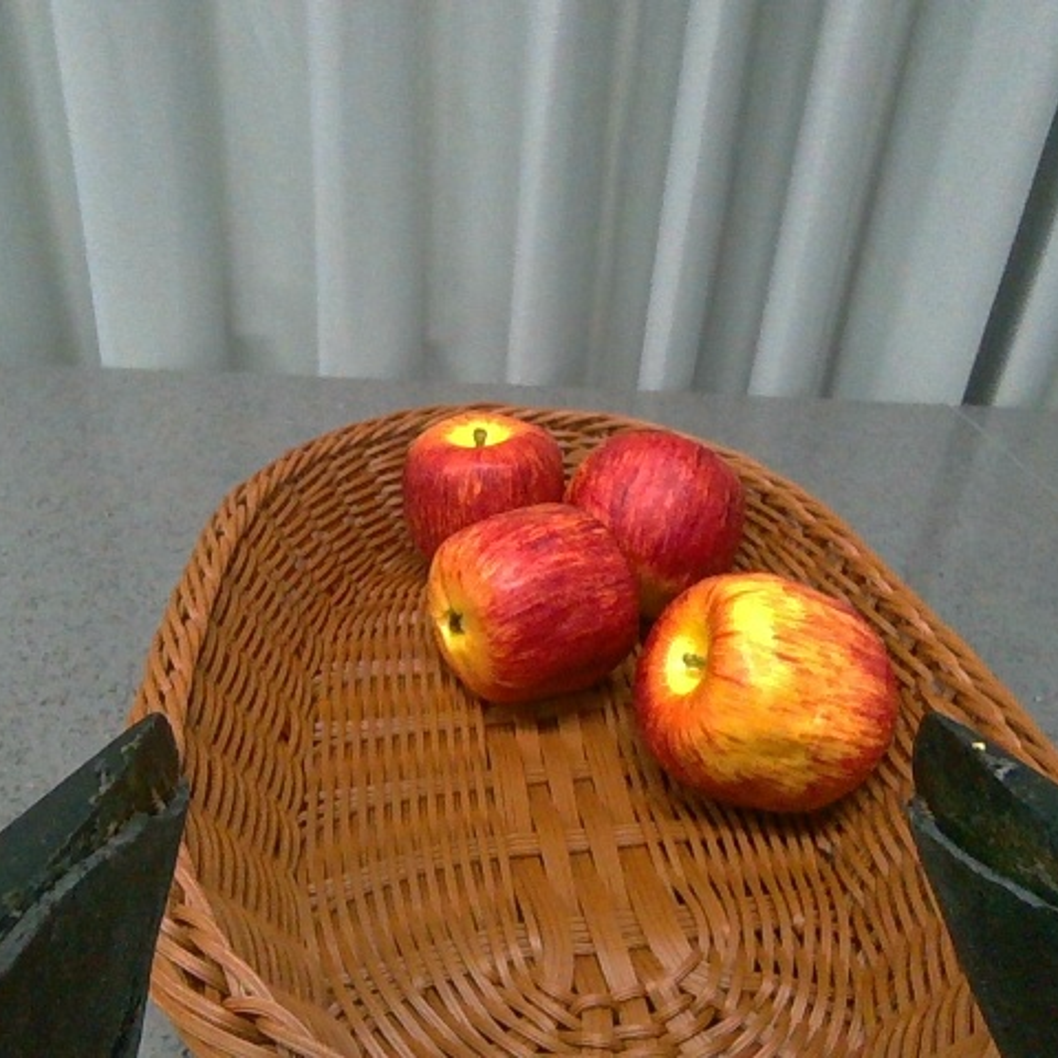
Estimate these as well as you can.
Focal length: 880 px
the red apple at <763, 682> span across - 7 centimeters
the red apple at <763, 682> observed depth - 24 centimeters
